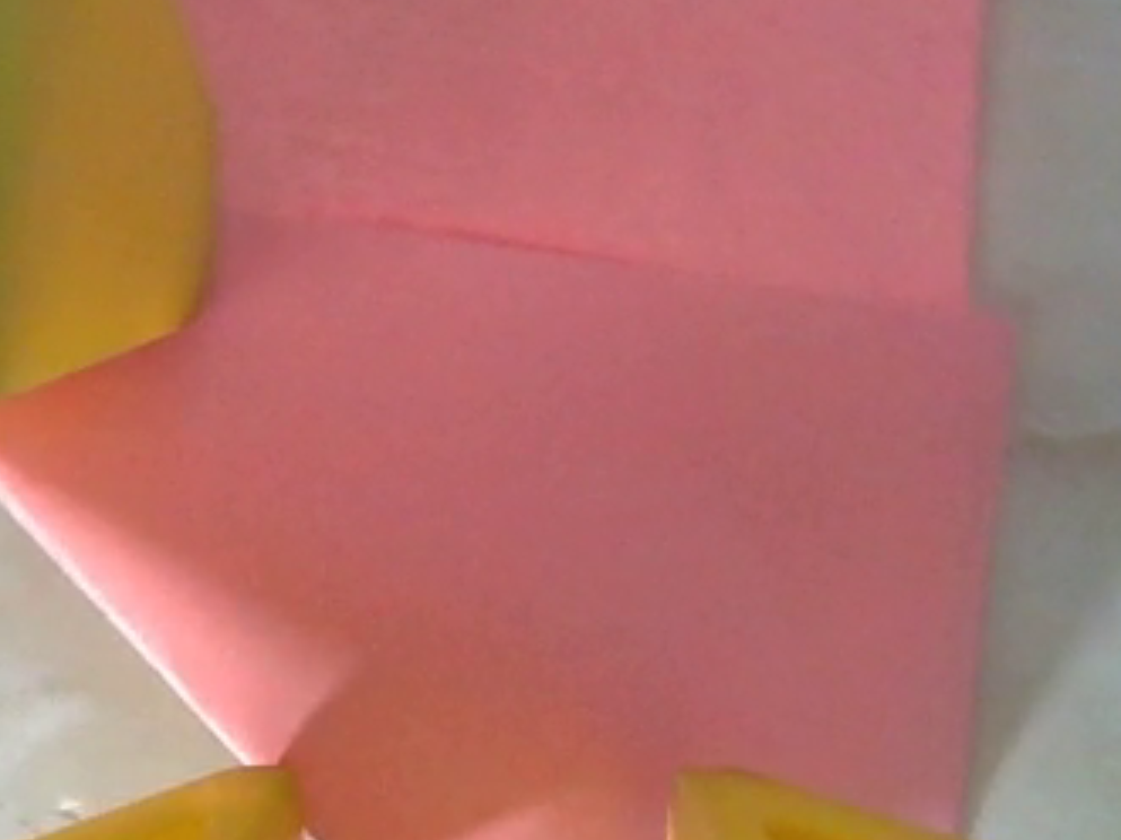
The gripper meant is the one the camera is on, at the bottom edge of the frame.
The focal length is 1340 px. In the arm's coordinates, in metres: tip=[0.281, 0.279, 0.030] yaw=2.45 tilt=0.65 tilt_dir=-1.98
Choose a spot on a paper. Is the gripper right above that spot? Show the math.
Paper: at (618, 455)
Spot straight below the gripper: (531, 796)
Error right in the picture ≈ 0.008 m
Error up in the picture ≈ 0.028 m
Picture right, in the arm's axes = (cos(yaw), sin(yaw)) = (cos(2.45), sin(2.45)) = (-0.770, 0.638)
Picture up, in the arm's axes = (-sin(yaw), cos(yaw)) = (-0.638, -0.770)
Move = error right * picture right + error up * picture up = 0.008 * (-0.770, 0.638) + 0.028 * (-0.638, -0.770) = (-0.024, -0.016) m
New position = tip + move = (0.281, 0.279) + (-0.024, -0.016) = (0.257, 0.263) m
Distance to move = sqrt((-0.024)^2 + (-0.016)^2) = 0.029 m
Lined up (within 0.02 m)? 0.029 >= 0.02, so no
